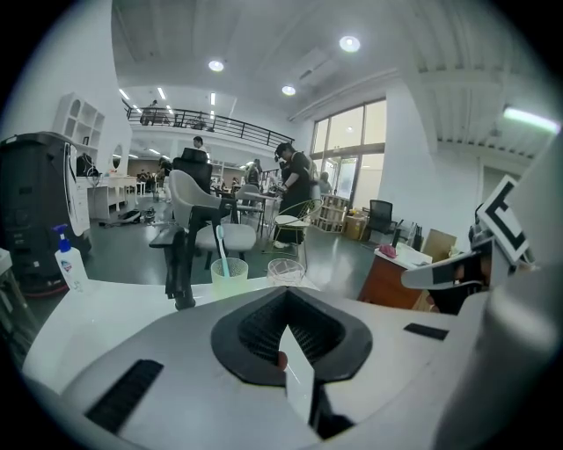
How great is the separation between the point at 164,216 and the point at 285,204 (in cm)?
233.8

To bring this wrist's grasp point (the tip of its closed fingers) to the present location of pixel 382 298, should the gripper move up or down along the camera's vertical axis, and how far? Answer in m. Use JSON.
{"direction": "down", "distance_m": 0.470}

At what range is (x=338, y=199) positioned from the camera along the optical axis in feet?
9.554

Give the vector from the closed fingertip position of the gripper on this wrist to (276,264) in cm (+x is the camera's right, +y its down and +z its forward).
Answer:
(-2.9, 5.6, 23.4)

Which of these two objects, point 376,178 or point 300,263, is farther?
point 376,178

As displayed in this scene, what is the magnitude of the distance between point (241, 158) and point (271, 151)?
137.0 cm

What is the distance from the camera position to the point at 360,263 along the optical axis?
1723 millimetres

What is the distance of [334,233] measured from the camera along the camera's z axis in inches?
121.21

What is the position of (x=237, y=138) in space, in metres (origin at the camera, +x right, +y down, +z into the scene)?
(-1.892, -3.476, 4.667)

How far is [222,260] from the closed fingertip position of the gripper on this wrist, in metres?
0.216

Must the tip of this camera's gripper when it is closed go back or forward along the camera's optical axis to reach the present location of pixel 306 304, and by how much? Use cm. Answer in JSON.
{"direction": "back", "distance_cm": 3.0}

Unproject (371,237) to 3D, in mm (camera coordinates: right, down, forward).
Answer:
(2126, 335, 2911)

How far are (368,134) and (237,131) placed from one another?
492.9cm

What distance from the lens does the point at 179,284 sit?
14.7 cm

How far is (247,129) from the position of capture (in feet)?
15.840

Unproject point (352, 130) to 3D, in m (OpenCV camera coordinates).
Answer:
(2.353, -3.274, 3.775)

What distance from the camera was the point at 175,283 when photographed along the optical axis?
0.146 metres

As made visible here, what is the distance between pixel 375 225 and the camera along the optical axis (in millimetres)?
2320

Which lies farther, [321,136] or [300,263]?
[321,136]

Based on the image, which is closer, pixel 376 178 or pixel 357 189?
pixel 376 178

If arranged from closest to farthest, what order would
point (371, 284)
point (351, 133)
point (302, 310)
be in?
point (302, 310)
point (371, 284)
point (351, 133)

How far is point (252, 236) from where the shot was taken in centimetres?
77.9

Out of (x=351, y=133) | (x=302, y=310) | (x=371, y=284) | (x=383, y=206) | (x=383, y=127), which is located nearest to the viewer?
(x=302, y=310)

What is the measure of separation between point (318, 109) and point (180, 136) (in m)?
5.530

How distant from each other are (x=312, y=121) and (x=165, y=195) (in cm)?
670.3

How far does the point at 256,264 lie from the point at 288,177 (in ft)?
3.446

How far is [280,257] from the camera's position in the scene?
4.866ft
